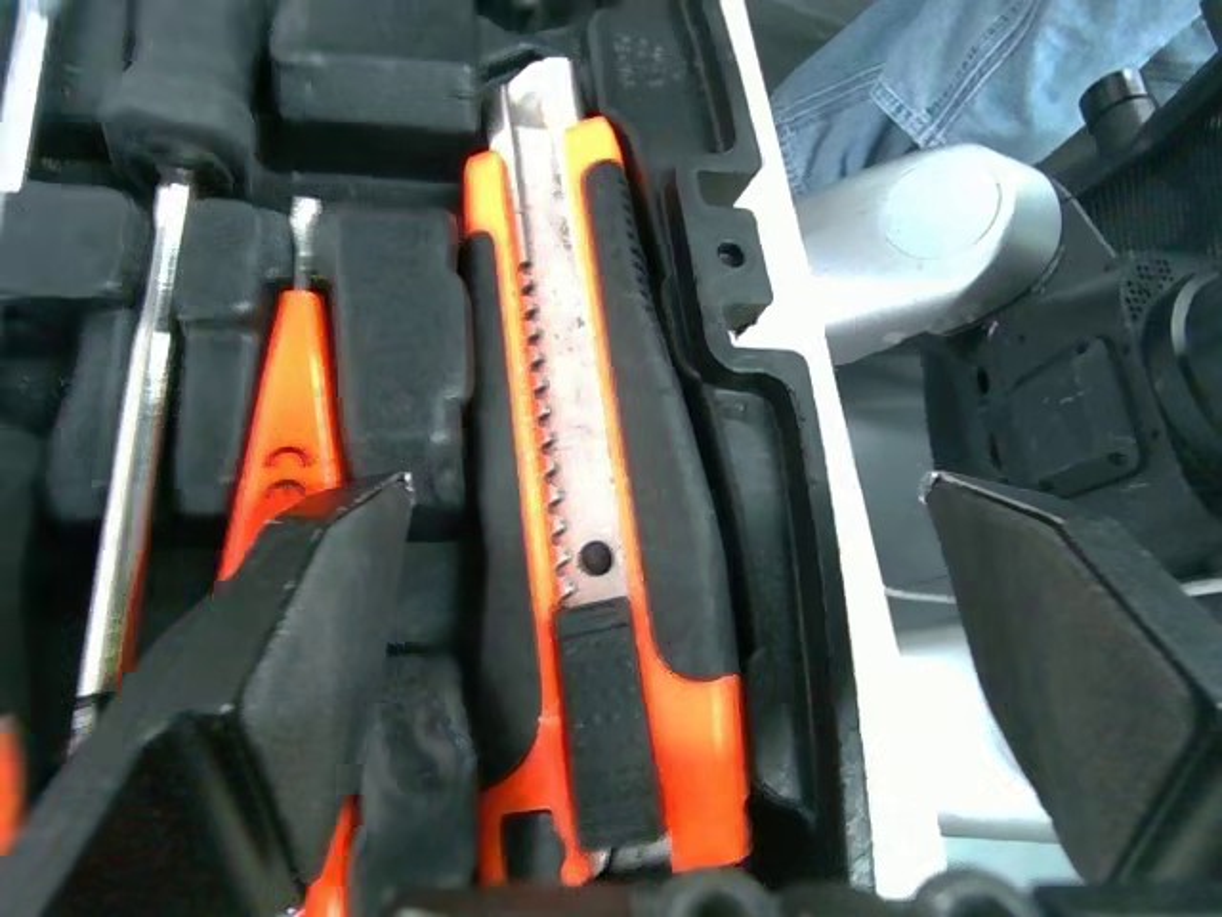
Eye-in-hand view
Q1. What gripper opening do I need for the orange-and-black utility knife at (613, 763) in centimeters? Digits only.
A1. 3.4

Q2. What's the span of the orange-and-black utility knife at (613, 763) along its longest direction in centimeters? Digits only.
A2. 12.0

